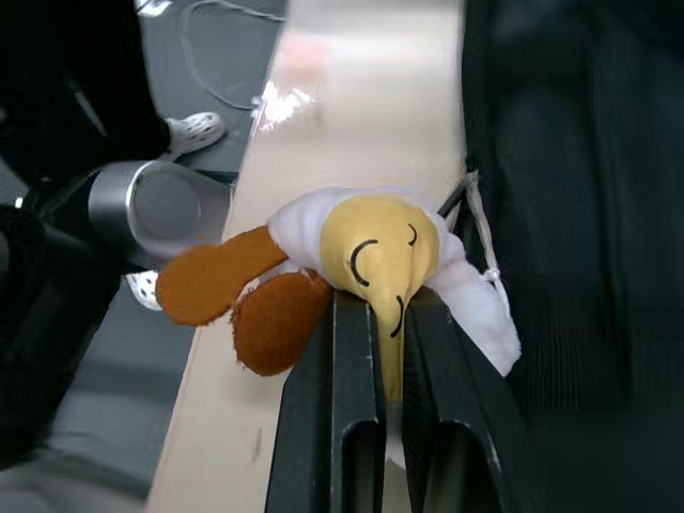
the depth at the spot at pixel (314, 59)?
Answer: 23.5 centimetres.
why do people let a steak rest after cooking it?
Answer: resting helps the meat hold on to its juices so less runs out when you cut it.
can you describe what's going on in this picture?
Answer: a dark gripper is at a soft plush toy with a stitched face, which is over a long pale surface. on the left there's a grey floor with someone's shoes and a silvery rounded object, and the right side is mostly dark.
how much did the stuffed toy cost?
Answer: i can't tell the price of the toy from a photo.
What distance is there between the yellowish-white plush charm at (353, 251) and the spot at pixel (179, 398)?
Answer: 11.5 centimetres.
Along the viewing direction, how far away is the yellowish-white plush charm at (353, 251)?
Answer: 8.1 centimetres.
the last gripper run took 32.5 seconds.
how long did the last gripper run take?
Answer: it took 32.5 seconds.
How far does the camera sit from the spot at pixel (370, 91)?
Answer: 22.1 centimetres.
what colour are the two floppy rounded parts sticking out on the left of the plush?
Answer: rusty brown
